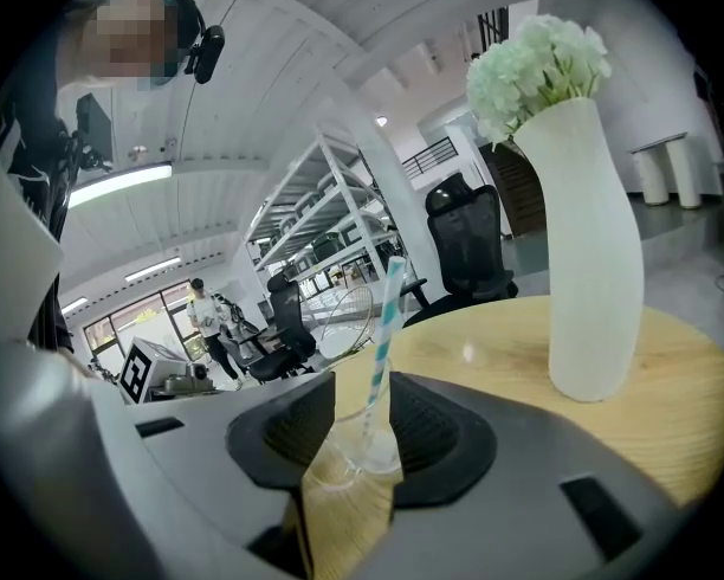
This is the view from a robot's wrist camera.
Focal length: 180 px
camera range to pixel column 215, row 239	3.47 metres.
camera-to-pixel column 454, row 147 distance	4.44 metres.
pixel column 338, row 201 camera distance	1.36 metres.
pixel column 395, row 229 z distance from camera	1.52 metres.
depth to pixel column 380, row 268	1.20 metres.
